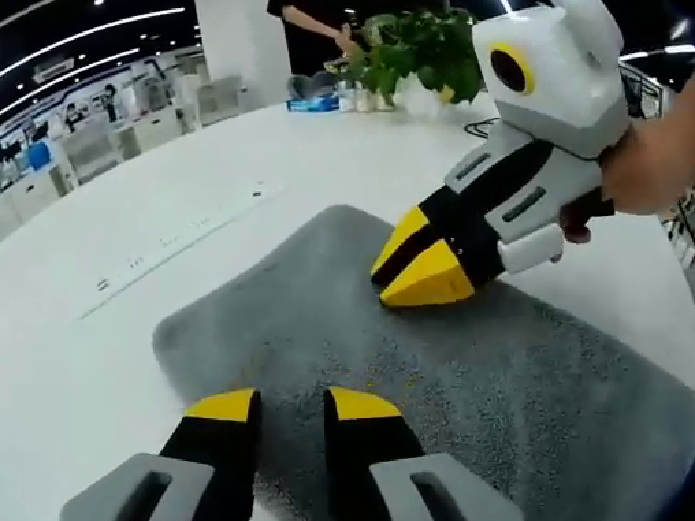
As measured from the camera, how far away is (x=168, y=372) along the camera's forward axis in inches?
5.72

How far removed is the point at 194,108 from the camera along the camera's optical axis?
6.894 ft

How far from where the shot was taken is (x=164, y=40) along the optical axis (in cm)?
346.4

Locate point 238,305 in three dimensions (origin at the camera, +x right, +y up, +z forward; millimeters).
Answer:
(-70, -30, 178)

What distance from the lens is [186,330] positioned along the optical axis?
16.3 cm

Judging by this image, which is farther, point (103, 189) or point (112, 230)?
point (103, 189)

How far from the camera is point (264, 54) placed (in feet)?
7.52

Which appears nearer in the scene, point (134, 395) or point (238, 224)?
point (134, 395)

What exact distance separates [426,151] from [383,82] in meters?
0.26

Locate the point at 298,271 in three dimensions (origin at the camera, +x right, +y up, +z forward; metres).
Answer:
(-0.034, -0.008, 0.201)

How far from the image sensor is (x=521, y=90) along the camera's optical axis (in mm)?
103

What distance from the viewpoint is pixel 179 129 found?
2110mm

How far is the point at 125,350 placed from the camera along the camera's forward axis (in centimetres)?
15.6

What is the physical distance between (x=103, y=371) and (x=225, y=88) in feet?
9.31

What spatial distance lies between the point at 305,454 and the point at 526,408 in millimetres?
114

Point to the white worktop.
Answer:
[54,338]

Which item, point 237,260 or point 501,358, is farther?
point 237,260

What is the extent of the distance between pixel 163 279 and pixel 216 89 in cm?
270.0
